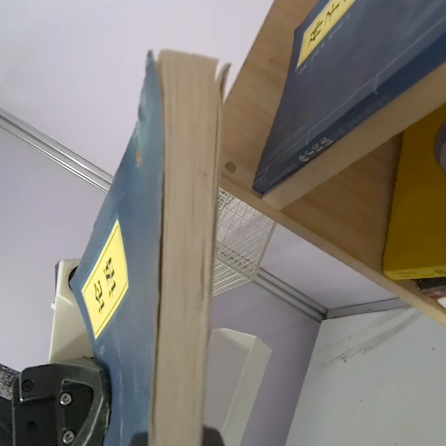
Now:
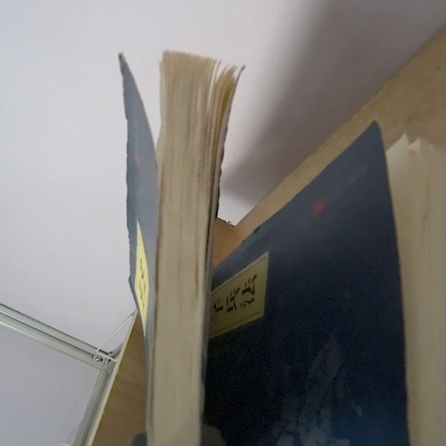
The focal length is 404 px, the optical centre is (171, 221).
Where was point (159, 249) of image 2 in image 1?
moved
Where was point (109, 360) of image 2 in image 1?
hidden
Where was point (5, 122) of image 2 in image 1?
out of view
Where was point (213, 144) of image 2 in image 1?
moved
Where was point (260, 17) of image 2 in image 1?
out of view
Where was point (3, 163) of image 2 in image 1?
out of view
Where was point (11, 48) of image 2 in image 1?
out of view
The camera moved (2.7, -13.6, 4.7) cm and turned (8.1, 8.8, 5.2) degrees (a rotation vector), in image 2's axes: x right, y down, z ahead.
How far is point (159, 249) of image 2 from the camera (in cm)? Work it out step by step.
In image 1: it moved, so can't triangulate
Depth by eye ≈ 8.2 cm
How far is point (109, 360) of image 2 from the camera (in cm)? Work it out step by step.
In image 1: hidden, so can't triangulate
Depth by eye ≈ 86.3 cm
